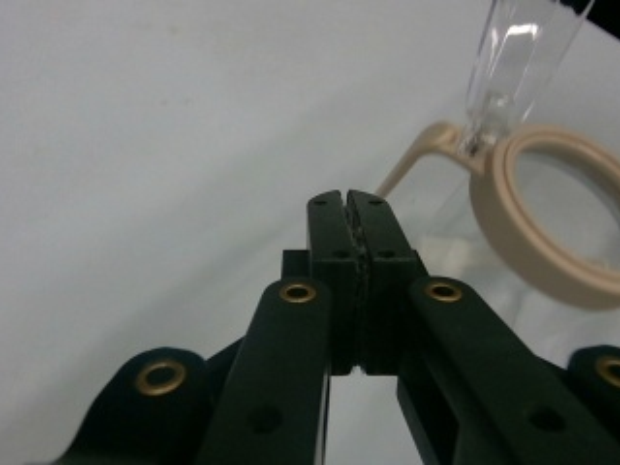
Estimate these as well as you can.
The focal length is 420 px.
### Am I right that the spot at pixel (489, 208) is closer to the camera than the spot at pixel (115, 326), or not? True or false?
true

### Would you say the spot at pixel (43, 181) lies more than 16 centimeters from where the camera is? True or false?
true

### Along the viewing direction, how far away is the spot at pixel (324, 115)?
approximately 29.0 centimeters

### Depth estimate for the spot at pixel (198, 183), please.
approximately 23.4 centimeters

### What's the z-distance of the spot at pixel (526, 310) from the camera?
approximately 24.7 centimeters

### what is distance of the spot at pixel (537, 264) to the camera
approximately 14.7 centimeters

